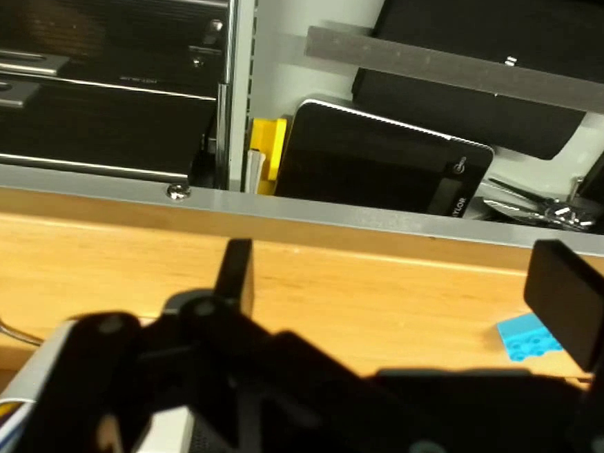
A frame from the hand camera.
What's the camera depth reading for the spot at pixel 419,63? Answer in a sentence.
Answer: The spot at pixel 419,63 appears at a camera distance of 18.1 inches.
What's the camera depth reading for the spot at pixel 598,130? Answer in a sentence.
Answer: The spot at pixel 598,130 appears at a camera distance of 20.9 inches.
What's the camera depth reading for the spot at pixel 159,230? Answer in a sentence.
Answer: The spot at pixel 159,230 appears at a camera distance of 15.8 inches.
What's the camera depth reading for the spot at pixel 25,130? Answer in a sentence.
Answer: The spot at pixel 25,130 appears at a camera distance of 18.6 inches.
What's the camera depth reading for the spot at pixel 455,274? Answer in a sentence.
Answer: The spot at pixel 455,274 appears at a camera distance of 17.9 inches.
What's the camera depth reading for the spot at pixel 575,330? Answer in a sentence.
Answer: The spot at pixel 575,330 appears at a camera distance of 5.3 inches.
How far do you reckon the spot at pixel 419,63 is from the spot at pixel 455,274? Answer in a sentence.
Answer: The actual distance between the spot at pixel 419,63 and the spot at pixel 455,274 is close to 7.6 inches.
